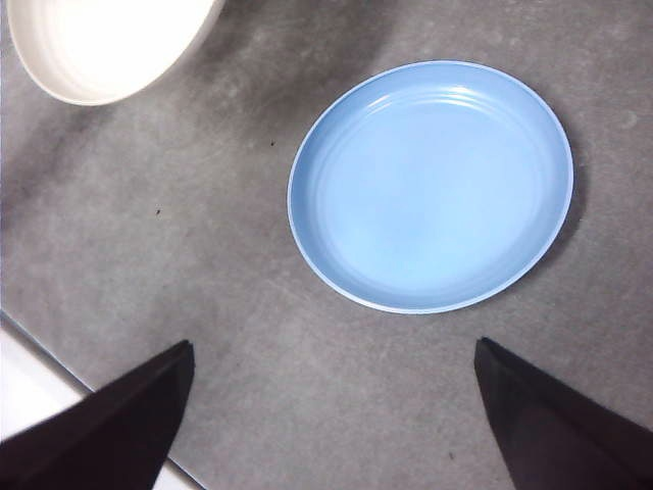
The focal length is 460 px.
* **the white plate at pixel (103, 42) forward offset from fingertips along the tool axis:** 11.1 inches
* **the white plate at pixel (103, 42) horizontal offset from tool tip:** left 7.0 inches
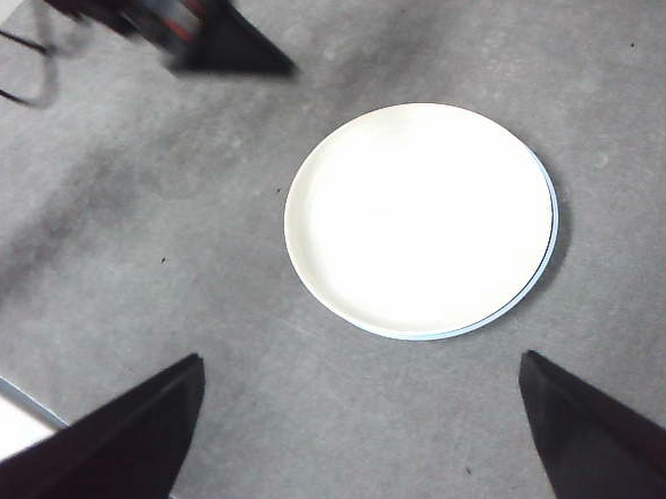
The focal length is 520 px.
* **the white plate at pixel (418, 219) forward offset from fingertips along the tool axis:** 11.7 inches
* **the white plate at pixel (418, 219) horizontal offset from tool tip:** right 1.8 inches
